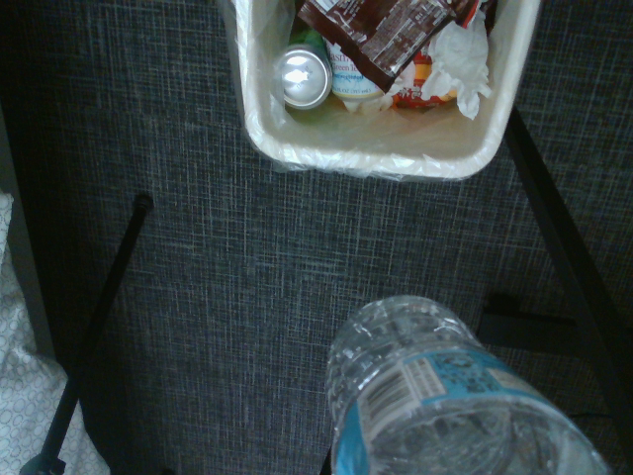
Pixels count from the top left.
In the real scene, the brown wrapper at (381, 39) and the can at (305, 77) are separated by 0.073 m, point to point.
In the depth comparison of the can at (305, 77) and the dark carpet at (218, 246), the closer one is the can.
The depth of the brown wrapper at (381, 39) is 0.516 m.
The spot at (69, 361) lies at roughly 1.210 m from the camera.
